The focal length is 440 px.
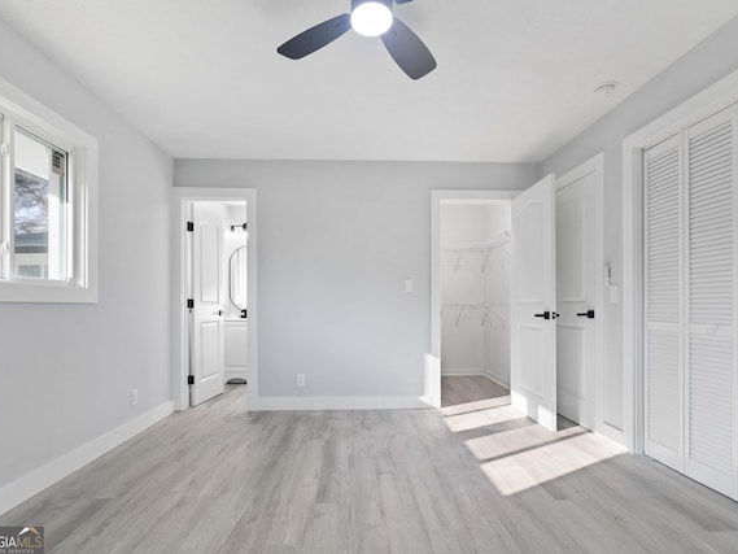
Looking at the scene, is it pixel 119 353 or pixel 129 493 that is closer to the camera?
pixel 129 493

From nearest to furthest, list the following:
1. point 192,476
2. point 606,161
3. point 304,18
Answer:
point 304,18 < point 192,476 < point 606,161

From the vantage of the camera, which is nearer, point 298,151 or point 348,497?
point 348,497

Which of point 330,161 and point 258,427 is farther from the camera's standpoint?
point 330,161

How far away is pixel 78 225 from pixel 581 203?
3626 millimetres

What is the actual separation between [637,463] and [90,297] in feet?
11.6

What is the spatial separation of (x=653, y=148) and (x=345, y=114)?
2045mm

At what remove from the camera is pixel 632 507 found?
2.12 meters

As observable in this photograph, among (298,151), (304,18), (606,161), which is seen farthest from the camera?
(298,151)

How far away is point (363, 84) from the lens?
108 inches

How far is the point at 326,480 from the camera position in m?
2.49

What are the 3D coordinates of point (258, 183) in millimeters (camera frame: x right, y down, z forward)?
(-1040, -882, 4194)

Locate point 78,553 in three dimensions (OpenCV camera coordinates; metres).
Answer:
(-1.15, 1.10, 1.78)

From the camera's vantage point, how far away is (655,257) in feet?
8.97

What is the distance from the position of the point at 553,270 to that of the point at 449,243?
8.98ft

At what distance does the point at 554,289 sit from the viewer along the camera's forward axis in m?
3.40

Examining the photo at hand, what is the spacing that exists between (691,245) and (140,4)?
10.0 feet

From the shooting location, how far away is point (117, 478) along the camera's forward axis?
99.9 inches

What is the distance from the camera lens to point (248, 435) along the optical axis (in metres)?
3.35

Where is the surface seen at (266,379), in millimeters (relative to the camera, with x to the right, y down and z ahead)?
(-951, 953, 4126)

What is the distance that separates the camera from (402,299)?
421 cm

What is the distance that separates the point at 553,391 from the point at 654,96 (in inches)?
83.9

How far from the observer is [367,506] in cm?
217
